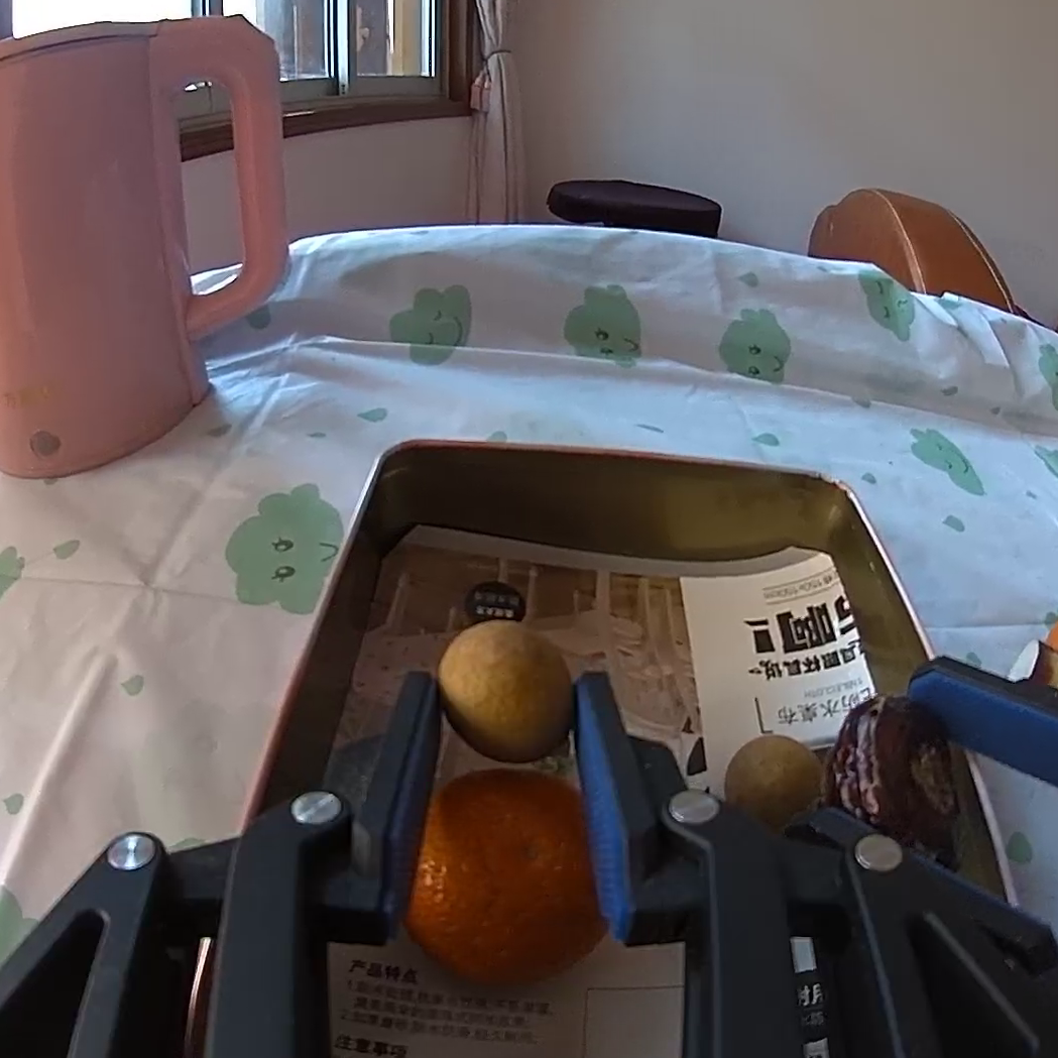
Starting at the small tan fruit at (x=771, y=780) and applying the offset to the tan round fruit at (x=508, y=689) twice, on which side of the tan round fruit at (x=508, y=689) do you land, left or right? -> Left
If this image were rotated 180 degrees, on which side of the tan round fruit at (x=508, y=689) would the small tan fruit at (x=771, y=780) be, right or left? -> Left
